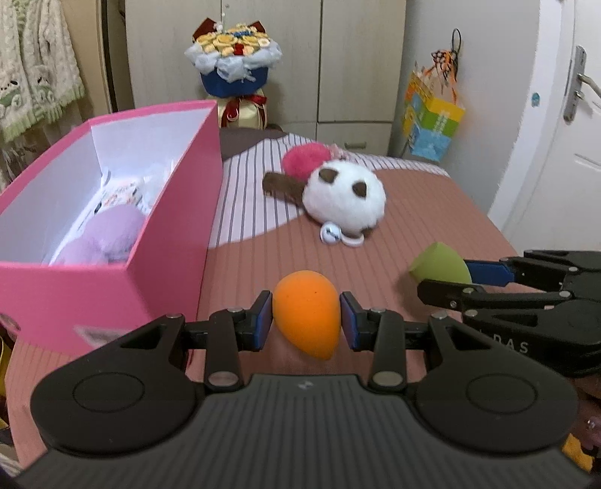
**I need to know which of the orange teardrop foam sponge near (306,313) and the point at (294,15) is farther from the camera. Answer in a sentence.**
Checking the orange teardrop foam sponge near (306,313) against the point at (294,15), the farther from the camera turns out to be the point at (294,15).

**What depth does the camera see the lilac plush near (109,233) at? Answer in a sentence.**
From the viewpoint of this photo, the lilac plush near (109,233) is 7.7 inches away.

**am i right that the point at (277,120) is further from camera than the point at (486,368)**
Yes.

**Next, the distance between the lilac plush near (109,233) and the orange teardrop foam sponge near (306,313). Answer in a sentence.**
A straight line from the lilac plush near (109,233) to the orange teardrop foam sponge near (306,313) would be 7.1 inches long.

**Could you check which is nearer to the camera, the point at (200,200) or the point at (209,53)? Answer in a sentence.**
Comparing how far the point at (200,200) and the point at (209,53) are from the camera, the nearer is the point at (200,200).

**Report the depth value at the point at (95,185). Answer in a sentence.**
The point at (95,185) lies at roughly 13.0 inches from the camera.

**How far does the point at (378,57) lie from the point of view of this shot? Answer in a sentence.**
Looking through the camera, the point at (378,57) is about 36.3 inches away.

